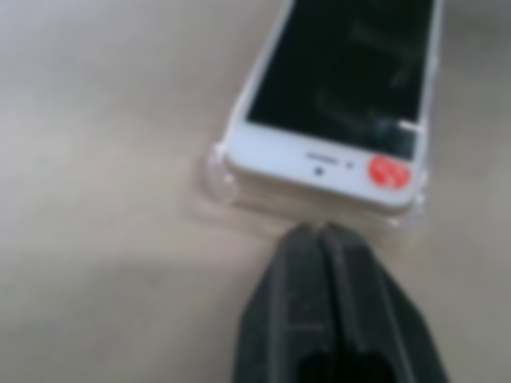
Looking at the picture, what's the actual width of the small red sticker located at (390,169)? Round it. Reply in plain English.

Looks like 1 cm.

